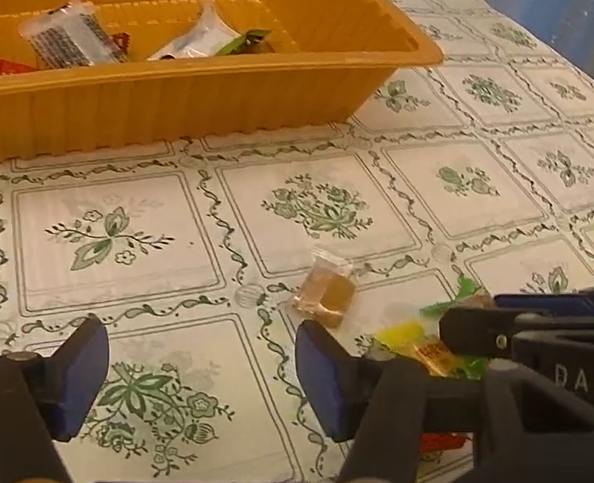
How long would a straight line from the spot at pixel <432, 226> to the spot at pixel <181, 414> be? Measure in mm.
Just about 161 mm.
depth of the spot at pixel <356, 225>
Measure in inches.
The depth is 11 in.
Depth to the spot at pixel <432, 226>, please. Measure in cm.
Looks like 29 cm.
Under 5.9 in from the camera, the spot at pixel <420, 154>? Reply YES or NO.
NO.
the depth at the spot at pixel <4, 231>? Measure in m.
0.22 m.
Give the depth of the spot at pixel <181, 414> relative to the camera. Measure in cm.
The camera is 19 cm from the spot at pixel <181, 414>.
